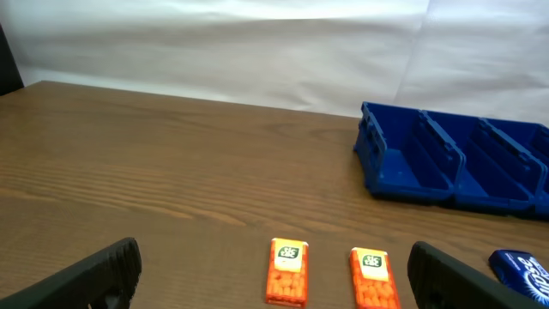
Please report the offset of the blue pack from the fingertips as a signed x, y, z triple in centimetres along the camera axes x right, y down, z forward. -> (24.7, 8.1, 17.4)
